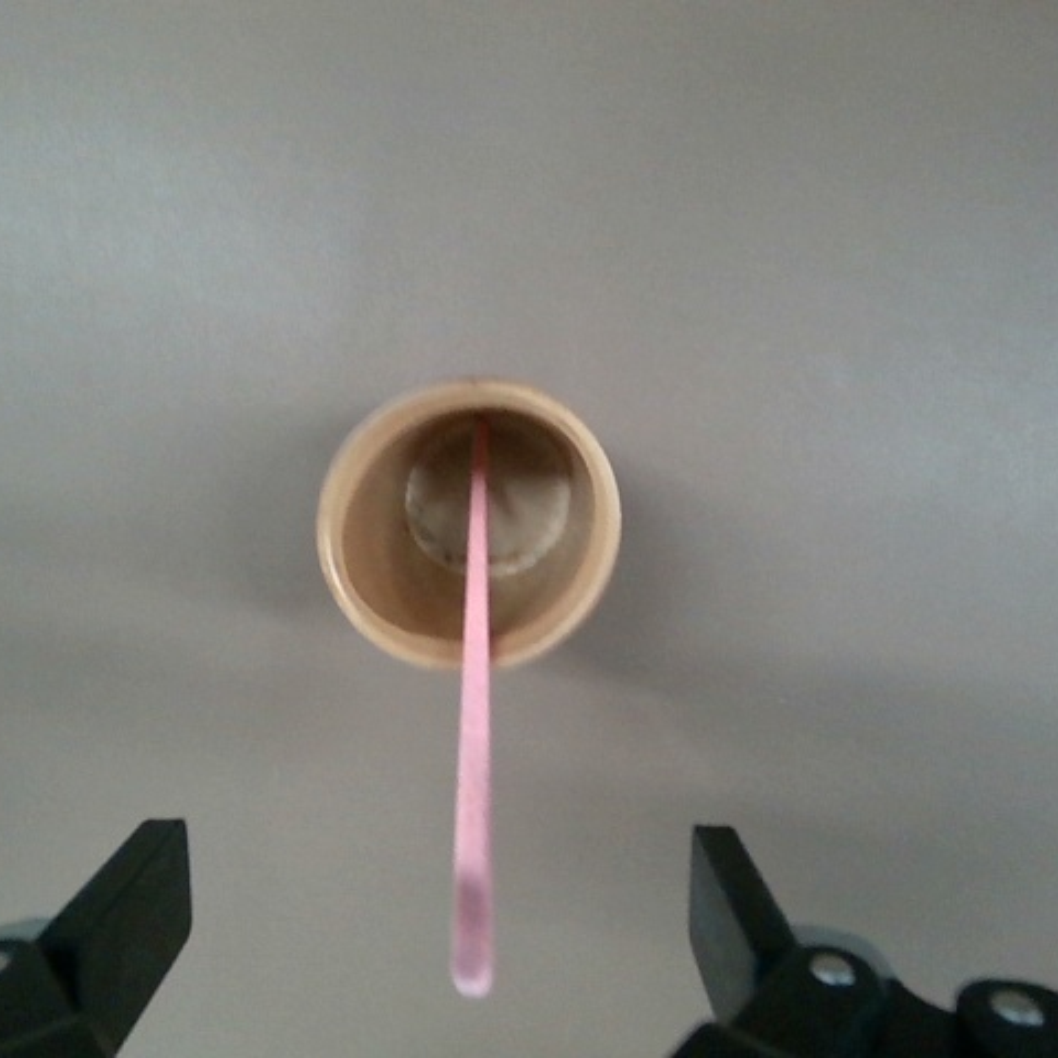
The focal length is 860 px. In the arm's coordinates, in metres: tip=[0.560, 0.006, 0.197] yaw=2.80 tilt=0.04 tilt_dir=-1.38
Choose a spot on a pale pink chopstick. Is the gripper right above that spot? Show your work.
Pale pink chopstick: pixel (470, 942)
Going straight down, the gripper lands at: (454, 802)
Offset right in the picture ≈ 0.005 m
Offset up in the picture ≈ -0.016 m
Picture right, in the arm's axes = (cos(yaw), sin(yaw)) = (cos(2.80), sin(2.80)) = (-0.942, 0.335)
Picture up, in the arm's axes = (-sin(yaw), cos(yaw)) = (-0.335, -0.942)
Move = offset right * picture right + offset up * picture up = 0.005 * (-0.942, 0.335) + (-0.016) * (-0.335, -0.942) = (0.001, 0.017) m
New position = tip + move = (0.560, 0.006) + (0.001, 0.017) = (0.561, 0.023) m
Length of the move = sqrt(0.001^2 + 0.017^2) = 0.017 m
Lined up (within 0.02 m)? 0.017 < 0.02, so yes
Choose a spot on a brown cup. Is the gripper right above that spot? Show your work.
Brown cup: pixel (393, 512)
Going straight down, the gripper lands at: (454, 802)
Offset right in the picture ≈ -0.032 m
Offset up in the picture ≈ 0.055 m
Picture right, in the arm's axes = (cos(yaw), sin(yaw)) = (cos(2.80), sin(2.80)) = (-0.942, 0.335)
Picture up, in the arm's axes = (-sin(yaw), cos(yaw)) = (-0.335, -0.942)
Move = offset right * picture right + offset up * picture up = -0.032 * (-0.942, 0.335) + 0.055 * (-0.335, -0.942) = (0.012, -0.063) m
New position = tip + move = (0.560, 0.006) + (0.012, -0.063) = (0.572, -0.057) m
Length of the move = sqrt(0.012^2 + (-0.063)^2) = 0.064 m
Lined up (within 0.02 m)? 0.064 >= 0.02, so no
